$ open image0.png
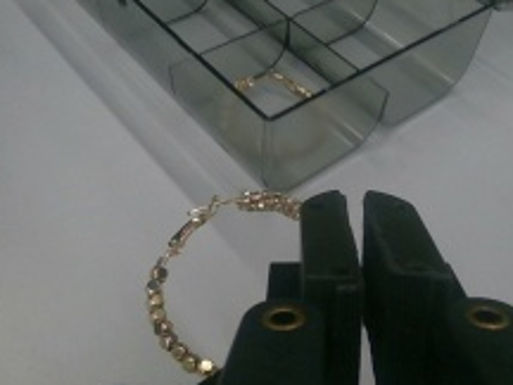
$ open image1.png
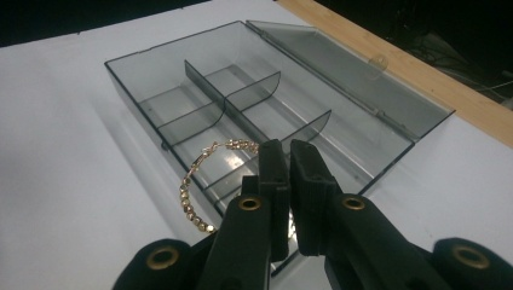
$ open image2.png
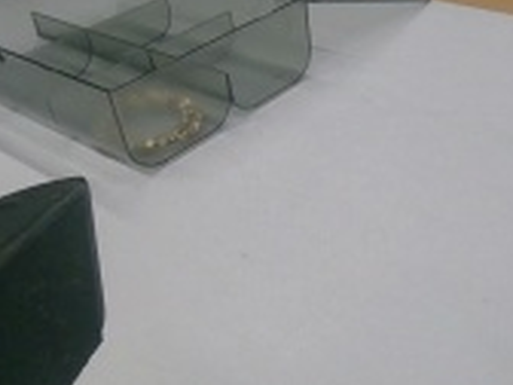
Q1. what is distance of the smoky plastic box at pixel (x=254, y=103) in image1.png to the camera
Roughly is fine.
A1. Around 24 cm.

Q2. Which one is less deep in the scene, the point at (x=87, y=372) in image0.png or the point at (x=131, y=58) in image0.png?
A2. The point at (x=87, y=372) in image0.png.

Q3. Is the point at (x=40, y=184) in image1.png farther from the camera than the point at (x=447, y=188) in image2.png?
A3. No.

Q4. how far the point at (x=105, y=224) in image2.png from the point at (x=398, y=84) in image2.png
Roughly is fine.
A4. Around 17 cm.

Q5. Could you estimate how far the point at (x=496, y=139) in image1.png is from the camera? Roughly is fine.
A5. Around 24 cm.

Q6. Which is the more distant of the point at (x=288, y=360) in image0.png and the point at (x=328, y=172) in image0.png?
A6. The point at (x=328, y=172) in image0.png.

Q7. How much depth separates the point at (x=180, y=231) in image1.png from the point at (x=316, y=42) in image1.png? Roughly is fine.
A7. Around 16 cm.

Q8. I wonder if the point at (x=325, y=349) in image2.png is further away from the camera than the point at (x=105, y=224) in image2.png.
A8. No.

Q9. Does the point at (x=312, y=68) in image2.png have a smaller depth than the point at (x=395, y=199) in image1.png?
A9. No.

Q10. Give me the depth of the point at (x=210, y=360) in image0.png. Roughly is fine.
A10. Around 16 cm.

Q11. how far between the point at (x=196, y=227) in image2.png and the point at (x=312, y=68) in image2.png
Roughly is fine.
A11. Around 15 cm.

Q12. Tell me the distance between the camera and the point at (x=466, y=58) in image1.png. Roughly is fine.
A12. Around 152 cm.

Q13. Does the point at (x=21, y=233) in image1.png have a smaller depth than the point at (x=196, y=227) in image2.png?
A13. Yes.

